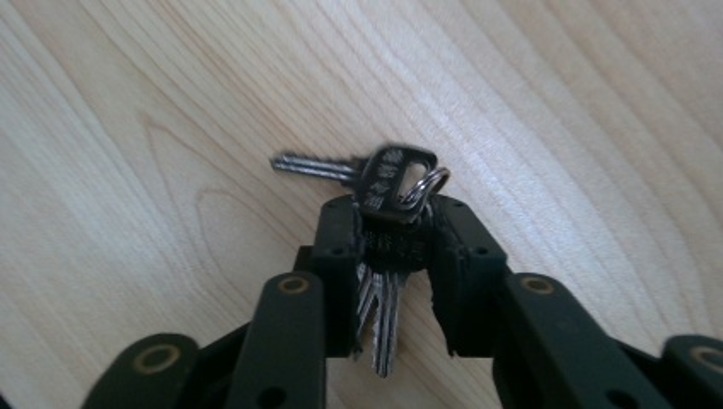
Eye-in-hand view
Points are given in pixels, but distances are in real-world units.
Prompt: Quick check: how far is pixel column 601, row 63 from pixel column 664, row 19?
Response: My estimate is 2.3 cm.

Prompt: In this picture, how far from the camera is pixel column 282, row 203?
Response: Estimated at 11.9 cm.

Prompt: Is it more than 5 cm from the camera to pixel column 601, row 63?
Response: Yes.

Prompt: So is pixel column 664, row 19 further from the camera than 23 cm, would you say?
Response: No.

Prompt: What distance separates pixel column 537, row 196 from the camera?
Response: Roughly 11.7 cm from the viewpoint.

